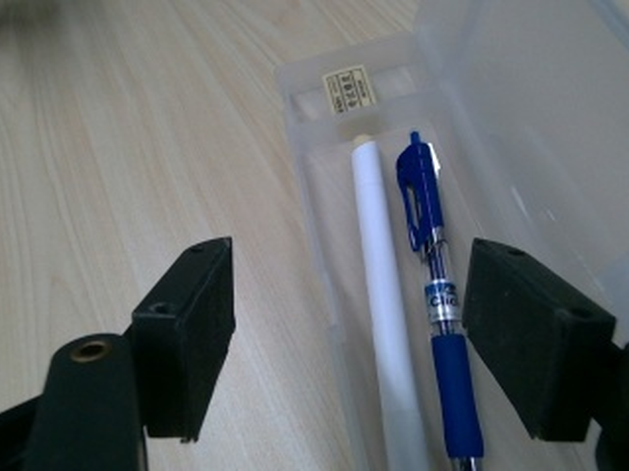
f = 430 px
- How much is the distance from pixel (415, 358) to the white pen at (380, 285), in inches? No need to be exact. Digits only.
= 1
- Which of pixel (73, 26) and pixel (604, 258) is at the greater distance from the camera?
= pixel (73, 26)
